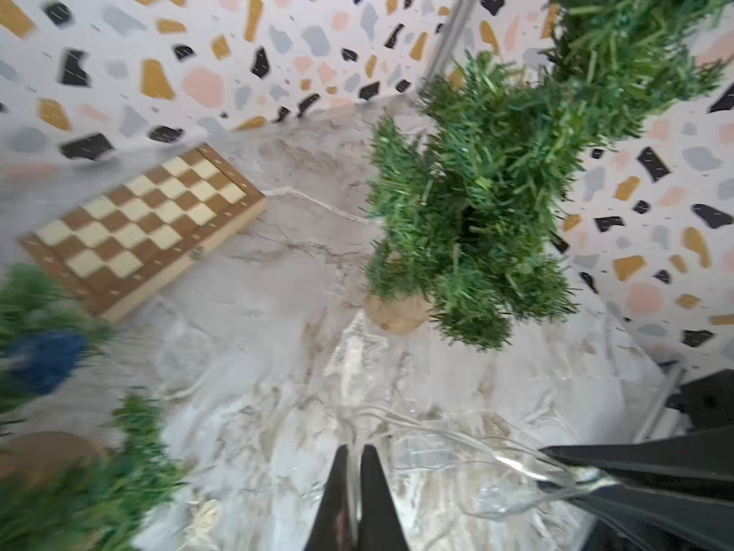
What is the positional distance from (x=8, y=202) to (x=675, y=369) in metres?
1.029

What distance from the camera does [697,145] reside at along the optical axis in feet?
1.526

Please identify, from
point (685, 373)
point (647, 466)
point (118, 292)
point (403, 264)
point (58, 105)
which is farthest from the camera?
point (685, 373)

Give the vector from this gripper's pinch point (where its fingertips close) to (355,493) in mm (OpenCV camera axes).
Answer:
(-1, -3, -18)

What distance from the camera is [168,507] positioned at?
283mm

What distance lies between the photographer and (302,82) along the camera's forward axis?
1.794ft

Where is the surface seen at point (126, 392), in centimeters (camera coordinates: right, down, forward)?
(-25.2, 11.5, 31.4)

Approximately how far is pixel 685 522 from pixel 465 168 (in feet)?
0.605

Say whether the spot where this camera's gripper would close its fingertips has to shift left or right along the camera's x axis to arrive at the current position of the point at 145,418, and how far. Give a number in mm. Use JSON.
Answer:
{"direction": "left", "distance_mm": 148}

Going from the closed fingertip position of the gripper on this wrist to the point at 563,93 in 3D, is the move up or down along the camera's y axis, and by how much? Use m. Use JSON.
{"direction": "up", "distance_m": 0.143}

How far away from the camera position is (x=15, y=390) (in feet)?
0.442

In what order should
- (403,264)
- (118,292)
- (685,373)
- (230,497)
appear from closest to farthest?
1. (403,264)
2. (230,497)
3. (118,292)
4. (685,373)

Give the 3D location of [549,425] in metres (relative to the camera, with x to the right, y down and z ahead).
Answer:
(0.261, 0.201, 0.439)

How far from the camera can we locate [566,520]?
0.386 metres

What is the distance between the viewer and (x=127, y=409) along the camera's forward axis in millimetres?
201

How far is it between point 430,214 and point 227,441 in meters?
0.298

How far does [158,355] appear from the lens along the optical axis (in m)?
0.338

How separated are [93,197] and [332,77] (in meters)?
0.420

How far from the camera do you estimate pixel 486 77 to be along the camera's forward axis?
18.5 centimetres

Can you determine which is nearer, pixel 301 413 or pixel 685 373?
pixel 301 413

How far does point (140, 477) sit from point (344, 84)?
0.632 m

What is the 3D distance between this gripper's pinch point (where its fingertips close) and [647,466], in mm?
113

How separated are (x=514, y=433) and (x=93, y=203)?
1.971 feet

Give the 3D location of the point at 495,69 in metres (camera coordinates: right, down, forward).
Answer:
(0.076, -0.114, 0.188)

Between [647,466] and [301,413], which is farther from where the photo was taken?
[301,413]

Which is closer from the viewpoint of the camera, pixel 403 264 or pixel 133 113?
pixel 403 264

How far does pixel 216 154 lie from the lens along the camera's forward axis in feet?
1.462
